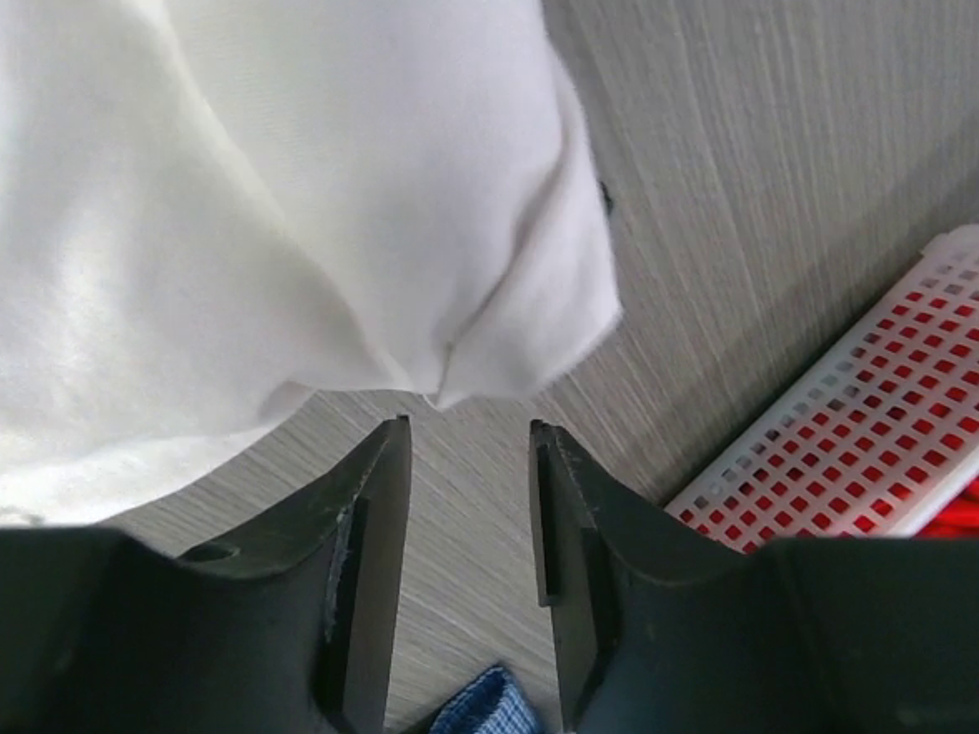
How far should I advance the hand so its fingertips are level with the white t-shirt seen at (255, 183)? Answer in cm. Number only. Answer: 5
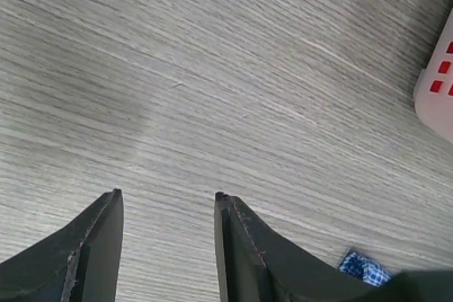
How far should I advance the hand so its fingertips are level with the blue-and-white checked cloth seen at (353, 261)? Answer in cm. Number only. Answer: 4
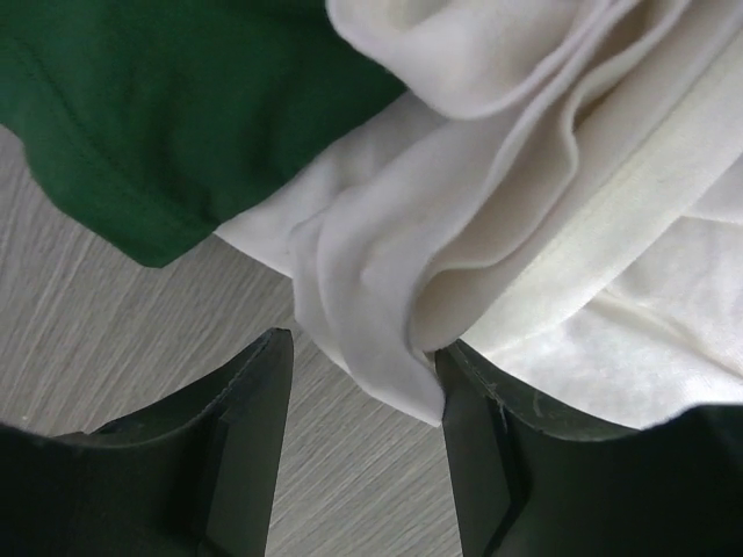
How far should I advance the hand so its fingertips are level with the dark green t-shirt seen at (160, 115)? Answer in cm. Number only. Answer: 5
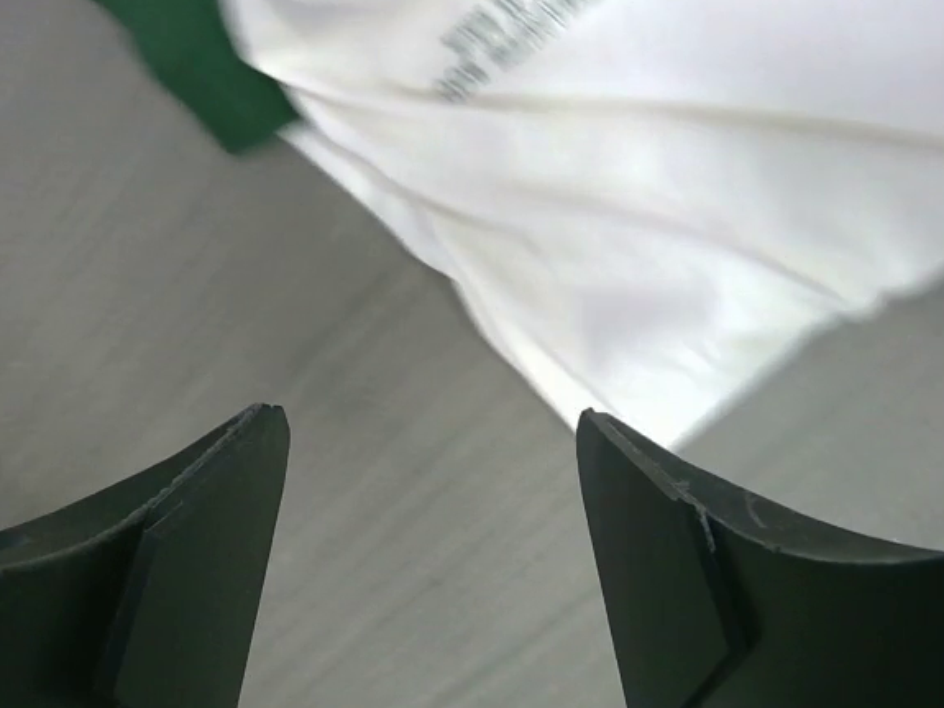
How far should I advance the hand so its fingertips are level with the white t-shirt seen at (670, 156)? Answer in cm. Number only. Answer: 8
